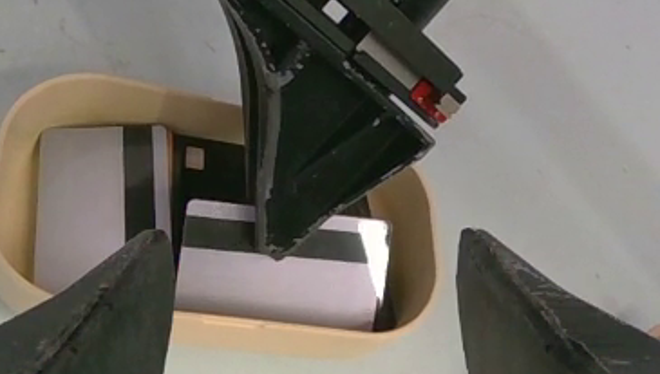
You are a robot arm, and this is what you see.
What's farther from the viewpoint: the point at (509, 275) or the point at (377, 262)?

Looks like the point at (377, 262).

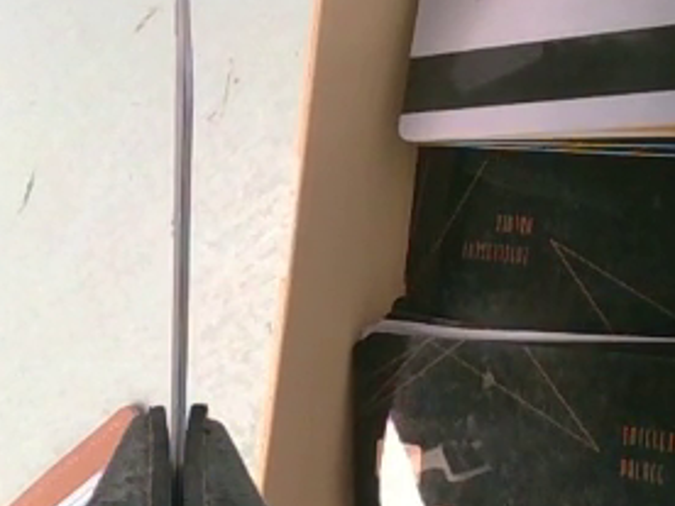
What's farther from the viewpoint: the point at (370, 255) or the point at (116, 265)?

Looks like the point at (116, 265).

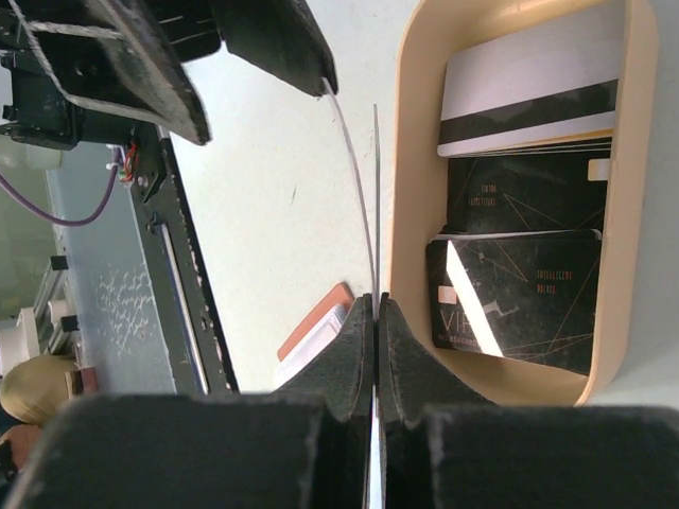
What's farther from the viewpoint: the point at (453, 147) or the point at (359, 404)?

Looks like the point at (453, 147).

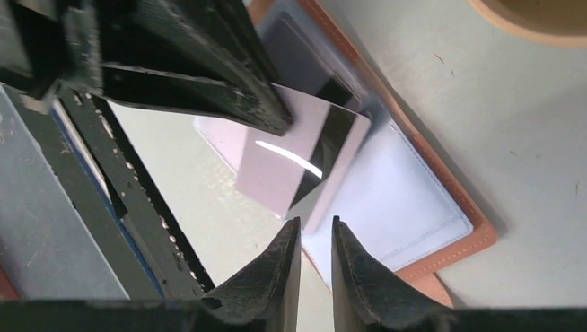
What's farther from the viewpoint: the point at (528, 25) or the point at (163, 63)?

Looks like the point at (163, 63).

